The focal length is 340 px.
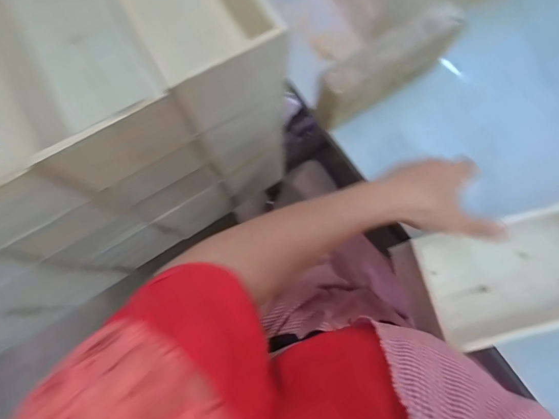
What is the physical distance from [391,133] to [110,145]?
0.401m

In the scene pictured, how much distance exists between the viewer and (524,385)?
1.383 feet

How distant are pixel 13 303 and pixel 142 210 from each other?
255 millimetres

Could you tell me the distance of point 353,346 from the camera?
0.238m

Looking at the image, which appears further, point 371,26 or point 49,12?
point 371,26

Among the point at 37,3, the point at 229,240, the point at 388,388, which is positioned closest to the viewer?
the point at 388,388

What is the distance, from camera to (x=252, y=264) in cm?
28.7

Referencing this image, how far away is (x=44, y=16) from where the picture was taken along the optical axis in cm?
39.0

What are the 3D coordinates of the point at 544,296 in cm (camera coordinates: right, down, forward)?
(35.0, 11.5, 44.1)

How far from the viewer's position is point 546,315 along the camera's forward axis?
0.437 meters

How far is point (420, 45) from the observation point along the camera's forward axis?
0.440m

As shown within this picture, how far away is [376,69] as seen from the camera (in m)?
0.422

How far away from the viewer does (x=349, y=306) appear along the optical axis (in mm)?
457

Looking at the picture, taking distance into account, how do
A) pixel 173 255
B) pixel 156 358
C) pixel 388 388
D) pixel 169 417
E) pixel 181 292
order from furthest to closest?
pixel 173 255, pixel 181 292, pixel 388 388, pixel 156 358, pixel 169 417

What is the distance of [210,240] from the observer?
0.949 feet

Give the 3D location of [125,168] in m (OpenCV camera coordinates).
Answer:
(-0.163, -0.043, 0.355)

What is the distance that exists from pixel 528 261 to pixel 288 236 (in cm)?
36.7

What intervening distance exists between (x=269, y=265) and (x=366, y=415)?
14.3 centimetres

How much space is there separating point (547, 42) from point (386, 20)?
253 millimetres

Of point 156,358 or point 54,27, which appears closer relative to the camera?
point 156,358

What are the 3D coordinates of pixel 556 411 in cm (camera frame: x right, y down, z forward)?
(34.0, 24.8, 41.3)

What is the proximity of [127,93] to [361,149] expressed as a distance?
1.154 feet

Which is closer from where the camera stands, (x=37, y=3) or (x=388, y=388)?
(x=388, y=388)
